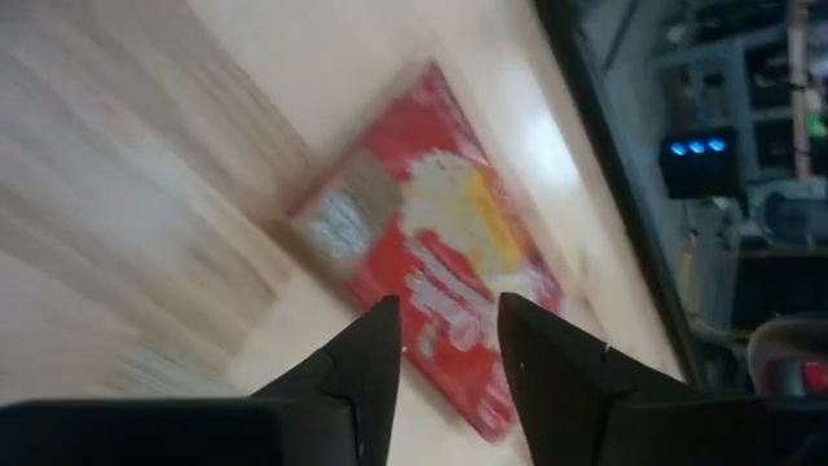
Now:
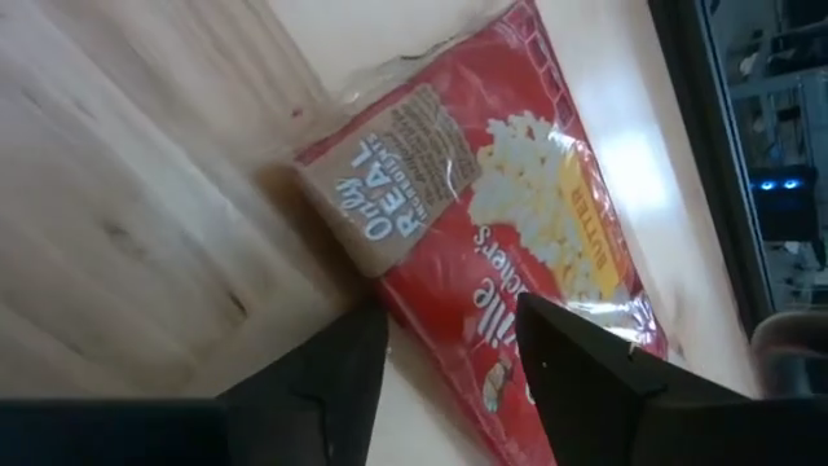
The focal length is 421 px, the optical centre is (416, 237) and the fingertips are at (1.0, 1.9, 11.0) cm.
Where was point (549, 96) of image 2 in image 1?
[453, 132]
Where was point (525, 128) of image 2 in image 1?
[437, 162]
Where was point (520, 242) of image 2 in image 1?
[439, 241]
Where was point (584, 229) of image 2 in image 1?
[489, 223]
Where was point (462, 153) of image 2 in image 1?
[391, 190]
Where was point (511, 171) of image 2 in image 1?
[428, 195]
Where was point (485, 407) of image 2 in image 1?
[422, 352]
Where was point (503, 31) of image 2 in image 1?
[414, 97]
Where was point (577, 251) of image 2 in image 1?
[485, 239]
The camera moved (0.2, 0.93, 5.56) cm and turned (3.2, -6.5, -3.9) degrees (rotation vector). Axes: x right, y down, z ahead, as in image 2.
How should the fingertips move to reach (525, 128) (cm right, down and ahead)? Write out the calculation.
In image 1: (437, 162)
Lens distortion: small
With the camera's turn undone = (437, 162) rotated by (-3.2, 6.5, 3.9) degrees = (489, 188)
Disparity in y = 188 − 128 = 60 px
Pixels from centre = 188 − 237 = -49 px
Depth = (focal length × move down − pixels from centre × move ahead) ÷ disparity = (421 × 0.93 − (-49) × 5.56) ÷ 60 = (391.53 − (-272.44)) ÷ 60 = 663.97 ÷ 60 = 11.1 cm
Right of the camera = (x − centre x) × depth ÷ focal length = (525 − 416) × 11.1 ÷ 421 = 2.9 cm
Down from the camera = (y − centre y) × depth ÷ focal length = (128 − 237) × 11.1 ÷ 421 = -2.9 cm
Offset = (right, down, depth) − fingertips = (2.9, -2.9, 11.1) − (1.0, 1.9, 11.0) = (1.9, -4.8, 0.1) cm
Between the fingers? no
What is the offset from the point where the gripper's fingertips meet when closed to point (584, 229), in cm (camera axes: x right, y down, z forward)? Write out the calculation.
In image 1: (489, 223)
Lens distortion: small
With the camera's turn undone = (489, 223) rotated by (-3.2, 6.5, 3.9) degrees = (539, 253)
Disparity in x = 539 − 584 = -45 px
Pixels from centre = 539 − 416 = 123 px
Depth = (focal length × move right − pixels from centre × move ahead) ÷ disparity = (421 × 0.2 − 123 × 5.56) ÷ (-45) = (84.2 − 683.88) ÷ (-45) = -599.68 ÷ (-45) = 13.3 cm
Right of the camera = (x − centre x) × depth ÷ focal length = (584 − 416) × 13.3 ÷ 421 = 5.3 cm
Down from the camera = (y − centre y) × depth ÷ focal length = (229 − 237) × 13.3 ÷ 421 = -0.3 cm
Offset = (right, down, depth) − fingertips = (5.3, -0.3, 13.3) − (1.0, 1.9, 11.0) = (4.3, -2.2, 2.3) cm
Between the fingers? no
